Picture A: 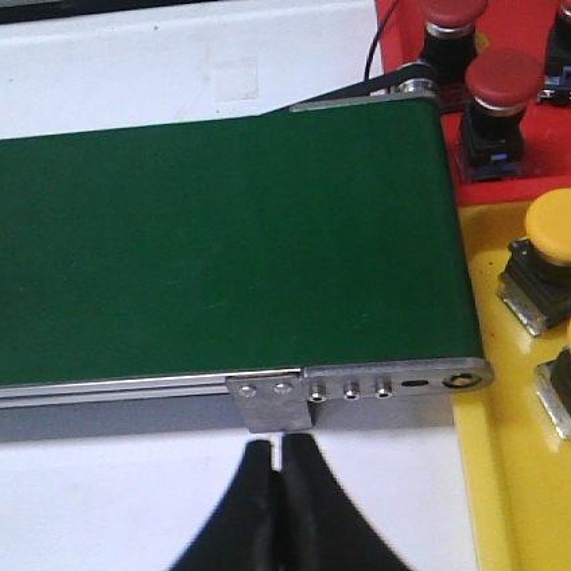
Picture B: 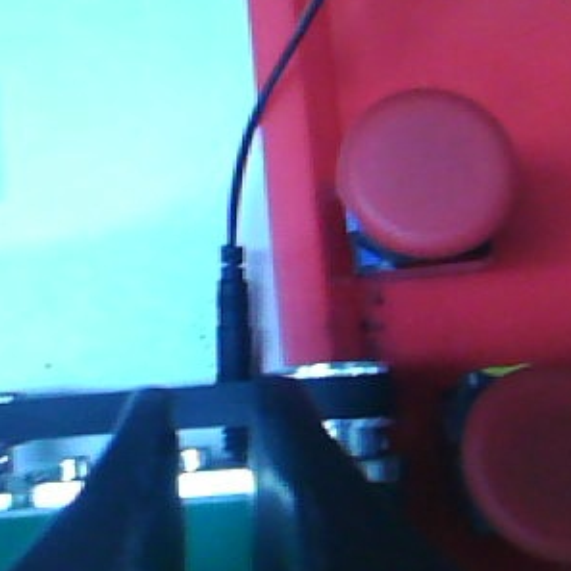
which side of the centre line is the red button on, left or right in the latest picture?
right

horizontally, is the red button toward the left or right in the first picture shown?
right

